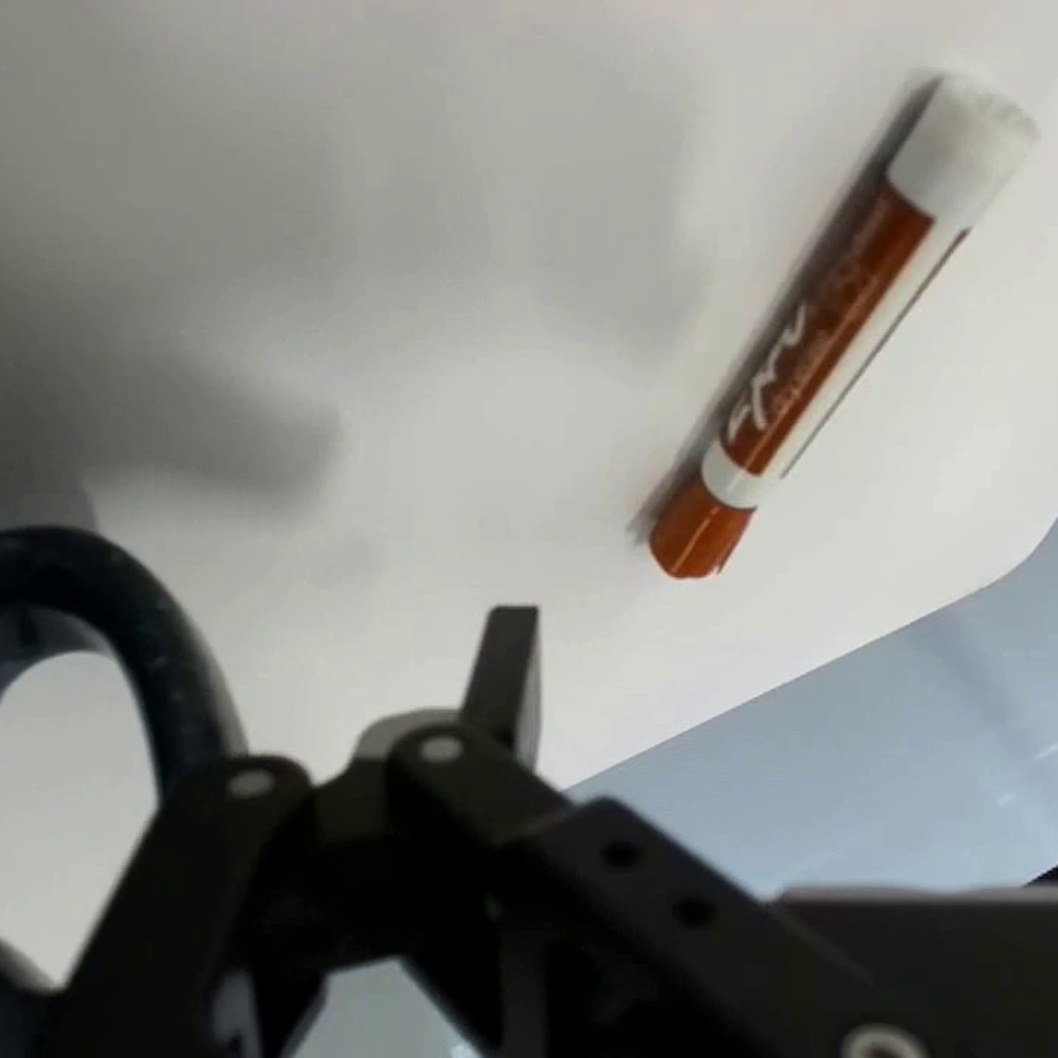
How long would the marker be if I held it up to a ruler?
4.6 in.
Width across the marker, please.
0.7 in.
